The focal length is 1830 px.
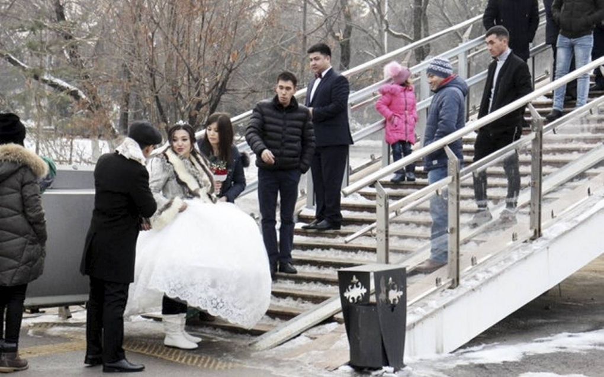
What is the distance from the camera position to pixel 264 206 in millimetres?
17028

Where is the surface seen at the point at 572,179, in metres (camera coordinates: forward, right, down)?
(17.60, 2.61, -0.09)

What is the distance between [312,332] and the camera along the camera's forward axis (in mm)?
15196

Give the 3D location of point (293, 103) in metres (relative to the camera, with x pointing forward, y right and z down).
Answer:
(17.19, -0.08, -0.80)

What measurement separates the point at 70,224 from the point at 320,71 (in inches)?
163

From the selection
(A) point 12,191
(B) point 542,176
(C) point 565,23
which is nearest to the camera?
(A) point 12,191

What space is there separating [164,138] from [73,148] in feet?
26.5

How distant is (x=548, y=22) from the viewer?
2441 centimetres

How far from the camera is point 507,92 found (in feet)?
58.6

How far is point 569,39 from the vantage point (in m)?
22.5

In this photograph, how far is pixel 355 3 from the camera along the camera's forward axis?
52.4 m

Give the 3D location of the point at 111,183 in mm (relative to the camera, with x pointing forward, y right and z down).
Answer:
(13195, -1373, -34)

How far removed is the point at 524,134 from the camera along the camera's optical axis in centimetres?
1715

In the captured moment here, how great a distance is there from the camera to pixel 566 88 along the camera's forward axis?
67.6 feet

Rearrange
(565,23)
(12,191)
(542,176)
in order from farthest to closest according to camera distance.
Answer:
1. (565,23)
2. (542,176)
3. (12,191)

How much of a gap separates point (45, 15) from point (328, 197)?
60.1ft

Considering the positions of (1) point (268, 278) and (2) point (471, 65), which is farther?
(2) point (471, 65)

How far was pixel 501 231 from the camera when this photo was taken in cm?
1647

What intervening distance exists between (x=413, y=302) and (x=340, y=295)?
1.86 metres

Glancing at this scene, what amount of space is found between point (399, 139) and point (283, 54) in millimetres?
12793

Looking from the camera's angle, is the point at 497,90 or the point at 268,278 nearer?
the point at 268,278

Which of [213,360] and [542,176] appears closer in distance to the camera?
[213,360]

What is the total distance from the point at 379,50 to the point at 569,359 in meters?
46.4
